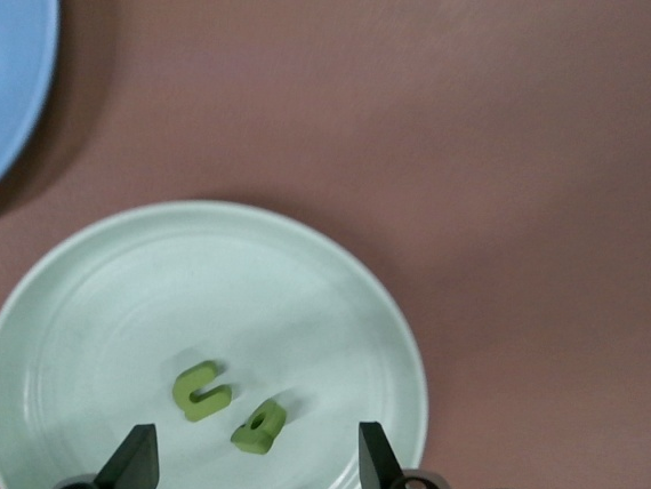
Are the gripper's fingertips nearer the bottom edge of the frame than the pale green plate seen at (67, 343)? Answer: yes
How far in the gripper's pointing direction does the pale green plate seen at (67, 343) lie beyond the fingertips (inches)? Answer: 1.8
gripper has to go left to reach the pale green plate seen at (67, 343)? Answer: yes
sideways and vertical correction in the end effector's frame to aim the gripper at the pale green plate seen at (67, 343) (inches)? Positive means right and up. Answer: (-3.6, 0.9)
